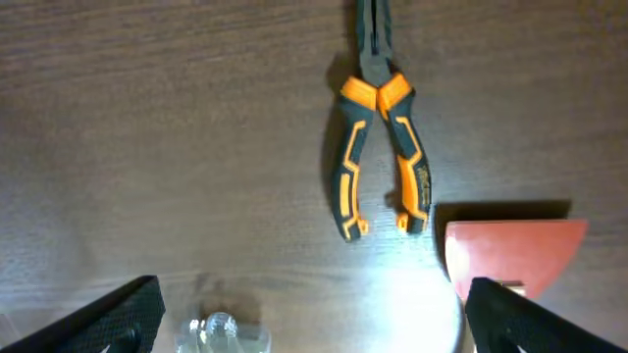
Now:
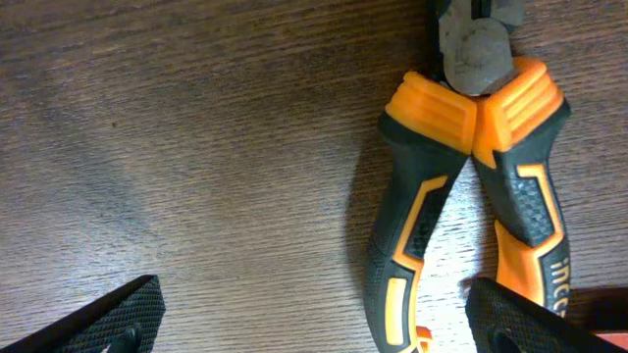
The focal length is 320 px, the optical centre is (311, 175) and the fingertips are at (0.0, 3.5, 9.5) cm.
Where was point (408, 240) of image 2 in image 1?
[350, 153]
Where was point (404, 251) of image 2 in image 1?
[348, 159]
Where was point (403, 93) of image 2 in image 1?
[347, 84]
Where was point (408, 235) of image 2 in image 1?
[350, 151]
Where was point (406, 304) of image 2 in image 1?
[350, 191]
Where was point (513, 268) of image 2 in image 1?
[404, 177]
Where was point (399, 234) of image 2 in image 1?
[346, 150]
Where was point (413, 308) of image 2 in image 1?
[354, 194]
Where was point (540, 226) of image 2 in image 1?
[409, 147]
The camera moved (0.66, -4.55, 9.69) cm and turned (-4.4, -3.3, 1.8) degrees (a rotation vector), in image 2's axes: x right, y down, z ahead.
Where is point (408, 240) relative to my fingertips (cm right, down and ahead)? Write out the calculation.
Same point in image 1: (350, 153)
Lens distortion: small
Corrected for the turn = (350, 153) rotated by (4.4, 3.3, -1.8) degrees = (368, 126)
Shift in y = 126 - 240 = -114 px
Pixels from centre = 126 - 175 = -49 px
Depth = (focal length * move down - pixels from centre * move ahead) / shift = (320 * (-4.55) - (-49) * 9.69) / (-114) = (-1456 - (-474.81)) / (-114) = -981.19 / (-114) = 8.6 cm
Right of the camera = (x - centre x) * depth / focal length = (408 - 311) * 8.6 / 320 = 2.6 cm
Down from the camera = (y - centre y) * depth / focal length = (240 - 175) * 8.6 / 320 = 1.7 cm
From the fingertips = (right, down, depth) - fingertips = (2.6, 1.7, 8.6) - (0.0, 3.5, 9.5) = (2.6, -1.8, -0.9) cm
Between the fingers? no
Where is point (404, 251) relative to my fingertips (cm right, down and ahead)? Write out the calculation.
Same point in image 1: (348, 159)
Lens distortion: small
Corrected for the turn = (348, 159) rotated by (4.4, 3.3, -1.8) degrees = (366, 133)
Shift in y = 133 - 251 = -118 px
Pixels from centre = 133 - 175 = -42 px
Depth = (focal length * move down - pixels from centre * move ahead) / shift = (320 * (-4.55) - (-42) * 9.69) / (-118) = (-1456 - (-406.98)) / (-118) = -1049.02 / (-118) = 8.9 cm
Right of the camera = (x - centre x) * depth / focal length = (404 - 311) * 8.9 / 320 = 2.6 cm
Down from the camera = (y - centre y) * depth / focal length = (251 - 175) * 8.9 / 320 = 2.1 cm
From the fingertips = (right, down, depth) - fingertips = (2.6, 2.1, 8.9) - (0.0, 3.5, 9.5) = (2.6, -1.4, -0.6) cm
Between the fingers? maybe
